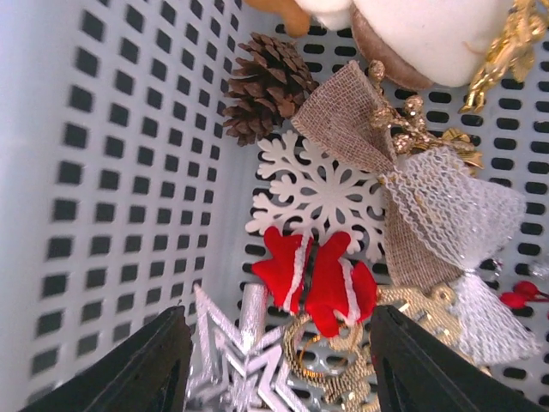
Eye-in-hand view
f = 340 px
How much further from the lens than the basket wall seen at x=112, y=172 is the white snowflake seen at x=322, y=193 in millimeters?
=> 57
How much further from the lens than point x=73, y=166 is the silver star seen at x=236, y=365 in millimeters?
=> 49
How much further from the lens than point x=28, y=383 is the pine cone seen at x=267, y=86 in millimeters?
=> 49
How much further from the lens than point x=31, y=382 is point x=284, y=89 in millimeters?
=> 50
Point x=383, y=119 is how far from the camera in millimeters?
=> 143
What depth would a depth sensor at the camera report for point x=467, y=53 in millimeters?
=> 143
